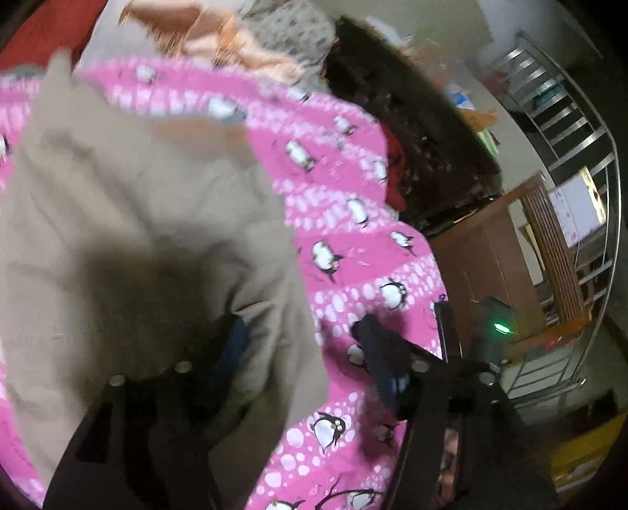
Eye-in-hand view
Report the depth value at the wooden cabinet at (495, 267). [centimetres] approximately 44.8 centimetres
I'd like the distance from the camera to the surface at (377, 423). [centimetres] approximately 26.1 centimetres
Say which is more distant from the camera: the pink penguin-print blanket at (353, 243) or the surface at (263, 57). the surface at (263, 57)
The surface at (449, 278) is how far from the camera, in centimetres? approximately 54.0 centimetres
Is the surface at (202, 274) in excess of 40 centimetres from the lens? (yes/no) no
